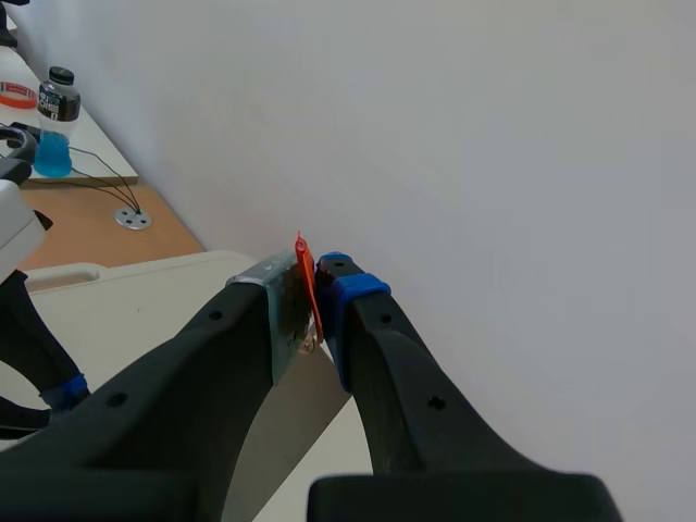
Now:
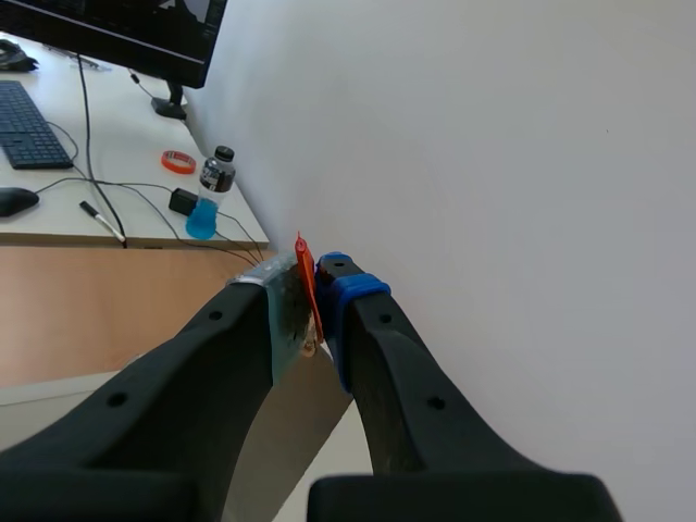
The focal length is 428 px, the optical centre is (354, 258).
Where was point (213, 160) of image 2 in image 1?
[49, 84]
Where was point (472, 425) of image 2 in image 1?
on the gripper
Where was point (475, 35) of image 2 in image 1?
out of view
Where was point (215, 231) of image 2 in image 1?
[72, 167]
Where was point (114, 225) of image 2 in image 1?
out of view
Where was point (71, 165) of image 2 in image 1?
out of view
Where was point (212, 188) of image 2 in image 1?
[54, 117]
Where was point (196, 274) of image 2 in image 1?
[53, 214]
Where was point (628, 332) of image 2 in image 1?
[464, 205]
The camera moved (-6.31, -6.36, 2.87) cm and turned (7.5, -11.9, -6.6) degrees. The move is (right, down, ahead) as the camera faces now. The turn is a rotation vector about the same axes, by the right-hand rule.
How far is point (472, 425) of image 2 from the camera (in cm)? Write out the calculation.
Same point in image 1: it moves with the camera, so can't triangulate
Depth ≈ 6.1 cm
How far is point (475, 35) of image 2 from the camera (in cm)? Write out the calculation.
Same point in image 1: out of view, so can't triangulate
Depth ≈ 66.1 cm
